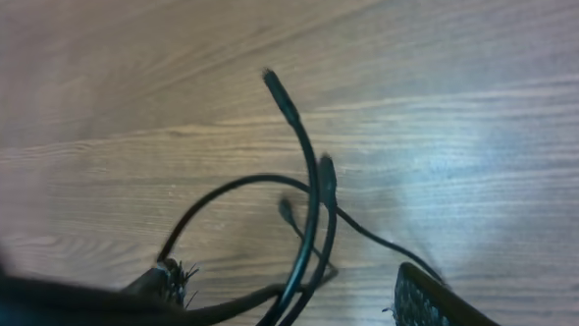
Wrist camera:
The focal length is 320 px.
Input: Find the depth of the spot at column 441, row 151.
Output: About 293 mm.
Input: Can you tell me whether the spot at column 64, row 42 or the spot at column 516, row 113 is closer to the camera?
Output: The spot at column 516, row 113.
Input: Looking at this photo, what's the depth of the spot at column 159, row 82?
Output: About 480 mm.
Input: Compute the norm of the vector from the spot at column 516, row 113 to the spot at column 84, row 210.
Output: About 584 mm.
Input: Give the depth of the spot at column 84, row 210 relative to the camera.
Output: About 506 mm.
